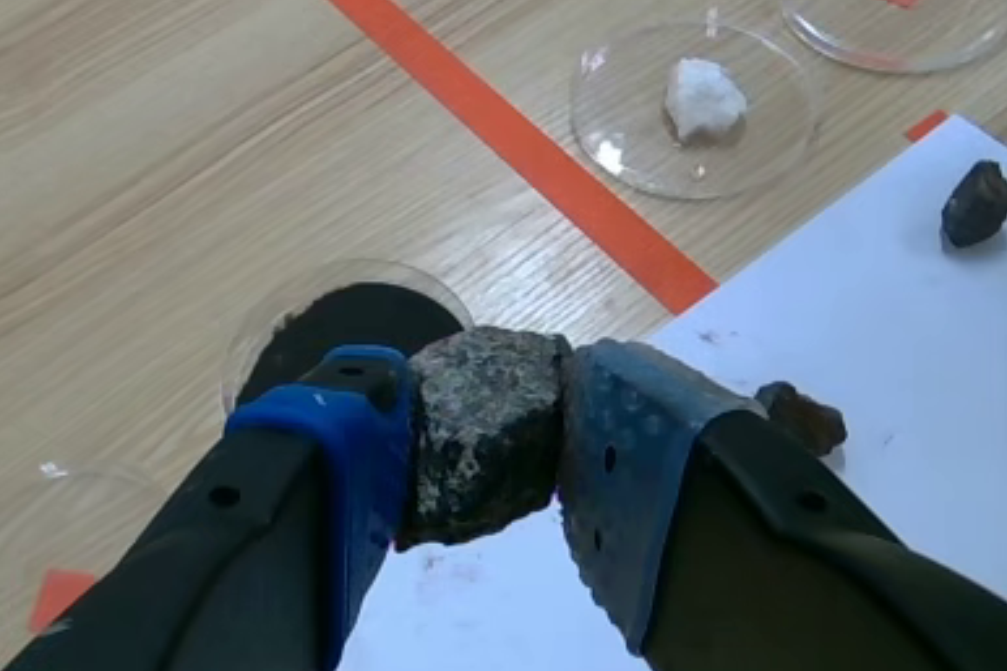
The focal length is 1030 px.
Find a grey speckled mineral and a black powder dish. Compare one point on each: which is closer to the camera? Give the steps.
Grey speckled mineral: pixel (478, 411), depth: about 13.8 cm
Black powder dish: pixel (337, 309), depth: about 35.7 cm
Depths: 13.8 < 35.7
Answer: grey speckled mineral
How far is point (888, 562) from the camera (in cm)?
8.8
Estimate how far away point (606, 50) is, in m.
0.406
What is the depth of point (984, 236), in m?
0.335
